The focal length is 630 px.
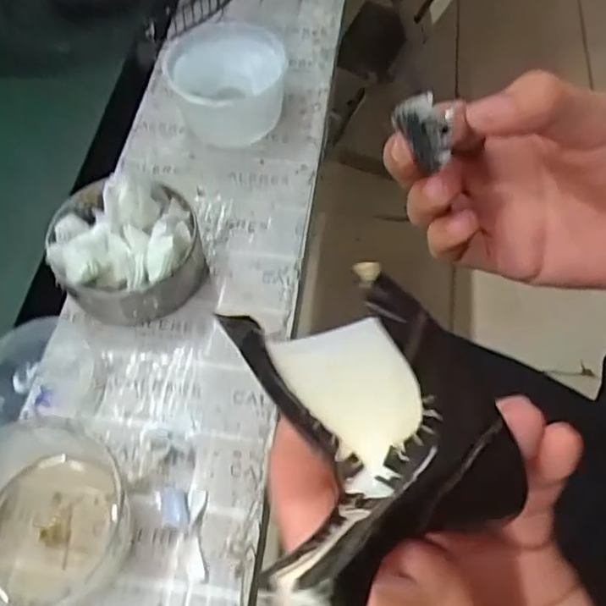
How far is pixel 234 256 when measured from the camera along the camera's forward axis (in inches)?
22.37

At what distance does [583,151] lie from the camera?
0.250m

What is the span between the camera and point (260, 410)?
48.6 centimetres

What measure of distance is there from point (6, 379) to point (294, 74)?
44.4 centimetres

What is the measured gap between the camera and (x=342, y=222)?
169.6cm

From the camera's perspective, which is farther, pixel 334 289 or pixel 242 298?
pixel 334 289

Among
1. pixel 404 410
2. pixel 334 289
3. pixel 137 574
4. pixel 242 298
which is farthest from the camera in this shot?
pixel 334 289

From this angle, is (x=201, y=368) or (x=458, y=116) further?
(x=201, y=368)

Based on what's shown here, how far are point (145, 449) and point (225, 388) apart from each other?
0.246 ft

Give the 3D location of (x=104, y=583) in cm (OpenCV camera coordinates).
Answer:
(-13.4, 18.9, 42.7)

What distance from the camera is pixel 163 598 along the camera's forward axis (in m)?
0.418

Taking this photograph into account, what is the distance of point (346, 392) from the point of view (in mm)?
128

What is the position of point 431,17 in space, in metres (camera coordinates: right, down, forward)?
(0.293, -0.653, 1.447)

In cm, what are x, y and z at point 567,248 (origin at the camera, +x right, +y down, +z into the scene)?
(11.3, -2.3, 27.0)

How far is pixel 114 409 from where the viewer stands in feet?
1.619

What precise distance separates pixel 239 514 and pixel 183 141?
385 millimetres

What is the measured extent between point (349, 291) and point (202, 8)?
915mm

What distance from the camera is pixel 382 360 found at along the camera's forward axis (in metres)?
0.120

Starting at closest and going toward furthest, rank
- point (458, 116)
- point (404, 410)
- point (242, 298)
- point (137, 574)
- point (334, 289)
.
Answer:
point (404, 410) → point (458, 116) → point (137, 574) → point (242, 298) → point (334, 289)

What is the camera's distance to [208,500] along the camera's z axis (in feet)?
1.484

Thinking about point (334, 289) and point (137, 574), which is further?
point (334, 289)

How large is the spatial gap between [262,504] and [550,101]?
1.085ft

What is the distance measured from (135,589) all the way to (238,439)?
0.121 metres
